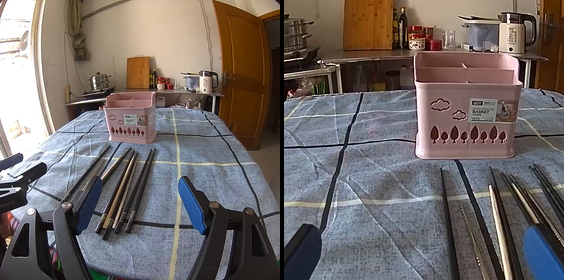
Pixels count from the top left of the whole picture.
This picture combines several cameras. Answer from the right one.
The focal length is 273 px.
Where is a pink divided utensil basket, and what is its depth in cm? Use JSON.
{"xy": [466, 108], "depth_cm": 35.7}
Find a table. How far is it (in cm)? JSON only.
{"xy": [336, 245], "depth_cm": 23.4}
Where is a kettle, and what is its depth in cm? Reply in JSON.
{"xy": [516, 33], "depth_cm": 126.2}
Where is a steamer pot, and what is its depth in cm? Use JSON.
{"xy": [288, 35], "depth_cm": 124.8}
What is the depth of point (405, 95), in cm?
66.7
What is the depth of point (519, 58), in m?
1.304
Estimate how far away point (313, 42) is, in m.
1.581
